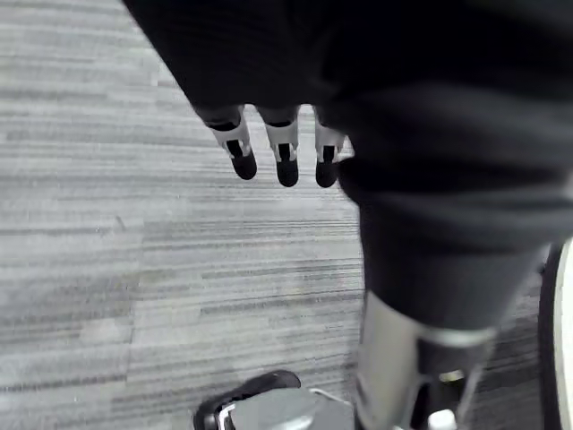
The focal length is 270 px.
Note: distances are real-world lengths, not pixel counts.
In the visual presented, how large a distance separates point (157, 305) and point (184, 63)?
51.9 cm

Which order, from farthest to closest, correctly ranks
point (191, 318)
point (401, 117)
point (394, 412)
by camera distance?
1. point (191, 318)
2. point (394, 412)
3. point (401, 117)

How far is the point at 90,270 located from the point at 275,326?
35.4cm

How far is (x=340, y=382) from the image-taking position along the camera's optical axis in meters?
0.502

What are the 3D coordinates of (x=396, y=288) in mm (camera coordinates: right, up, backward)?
(25, -16, -66)

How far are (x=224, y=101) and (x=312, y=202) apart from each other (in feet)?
1.768

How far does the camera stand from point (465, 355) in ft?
0.216

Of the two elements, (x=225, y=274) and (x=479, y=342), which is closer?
(x=479, y=342)

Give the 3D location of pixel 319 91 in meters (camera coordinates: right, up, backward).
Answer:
(0.006, 0.030, -0.062)

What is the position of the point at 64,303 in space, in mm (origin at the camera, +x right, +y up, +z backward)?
(-398, -139, -470)

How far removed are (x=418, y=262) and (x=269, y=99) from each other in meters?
0.055

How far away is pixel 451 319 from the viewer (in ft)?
0.204

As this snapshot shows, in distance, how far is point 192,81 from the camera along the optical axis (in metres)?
0.074

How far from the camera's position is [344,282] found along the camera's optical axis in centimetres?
56.9

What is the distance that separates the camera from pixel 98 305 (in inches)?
18.91

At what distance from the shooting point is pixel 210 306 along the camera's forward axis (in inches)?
20.02

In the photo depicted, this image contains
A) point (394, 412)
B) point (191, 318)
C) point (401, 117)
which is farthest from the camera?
point (191, 318)

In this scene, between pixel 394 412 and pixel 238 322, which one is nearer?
pixel 394 412

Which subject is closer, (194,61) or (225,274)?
(194,61)

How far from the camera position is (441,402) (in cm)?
7.2

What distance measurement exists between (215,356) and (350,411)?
244 millimetres

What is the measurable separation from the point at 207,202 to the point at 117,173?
19.3cm

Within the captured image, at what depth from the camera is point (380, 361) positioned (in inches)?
2.95
